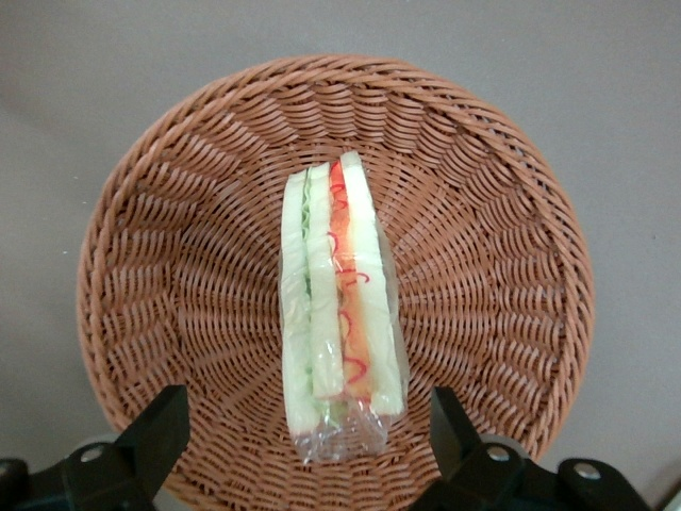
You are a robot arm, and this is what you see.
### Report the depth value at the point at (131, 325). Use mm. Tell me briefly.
Somewhere near 255mm.

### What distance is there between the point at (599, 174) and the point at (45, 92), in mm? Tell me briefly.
Straight line: 368mm.

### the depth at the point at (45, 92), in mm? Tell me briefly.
The camera is 269mm from the point at (45, 92).

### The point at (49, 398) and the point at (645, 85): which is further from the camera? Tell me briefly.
the point at (49, 398)

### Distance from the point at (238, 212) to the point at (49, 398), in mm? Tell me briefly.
Looks like 206mm.

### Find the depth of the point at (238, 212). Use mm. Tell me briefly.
It's 266mm away.

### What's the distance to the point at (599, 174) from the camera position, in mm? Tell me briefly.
Depth: 271mm.

